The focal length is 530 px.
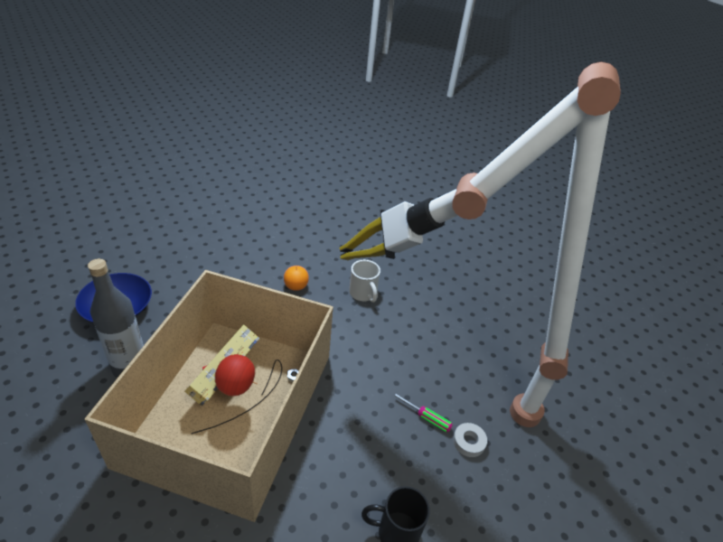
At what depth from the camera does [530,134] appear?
2.471ft

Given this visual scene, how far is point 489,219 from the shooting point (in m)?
1.71

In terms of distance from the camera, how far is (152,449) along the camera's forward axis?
0.88 m

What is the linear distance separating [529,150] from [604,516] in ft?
2.40

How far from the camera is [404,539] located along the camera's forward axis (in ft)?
2.91

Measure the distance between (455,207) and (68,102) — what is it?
1830 mm

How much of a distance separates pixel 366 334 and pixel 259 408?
32.1cm

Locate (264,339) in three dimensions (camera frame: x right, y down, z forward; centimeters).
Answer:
(-23.1, 16.2, 125.7)

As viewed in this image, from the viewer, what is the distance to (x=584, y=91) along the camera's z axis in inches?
27.20

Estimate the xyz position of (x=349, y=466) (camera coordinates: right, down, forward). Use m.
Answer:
(-0.024, 0.386, 1.044)

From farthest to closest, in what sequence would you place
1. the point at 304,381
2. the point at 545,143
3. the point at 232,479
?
1. the point at 304,381
2. the point at 232,479
3. the point at 545,143

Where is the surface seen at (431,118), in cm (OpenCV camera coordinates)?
(29.3, -63.6, 221.1)

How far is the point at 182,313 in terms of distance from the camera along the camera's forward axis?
3.634ft

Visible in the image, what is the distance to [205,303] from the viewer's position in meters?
1.21

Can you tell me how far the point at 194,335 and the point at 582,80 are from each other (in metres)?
0.92

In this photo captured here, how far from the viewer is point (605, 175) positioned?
1993 mm

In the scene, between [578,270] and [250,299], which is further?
[250,299]

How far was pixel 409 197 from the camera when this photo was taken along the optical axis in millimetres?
1763

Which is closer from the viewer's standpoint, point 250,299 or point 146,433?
point 146,433

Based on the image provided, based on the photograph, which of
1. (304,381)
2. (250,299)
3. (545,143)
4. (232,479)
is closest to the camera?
(545,143)

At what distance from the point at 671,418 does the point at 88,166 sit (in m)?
1.81

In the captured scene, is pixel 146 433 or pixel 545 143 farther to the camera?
pixel 146 433

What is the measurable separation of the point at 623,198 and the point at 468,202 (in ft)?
4.34
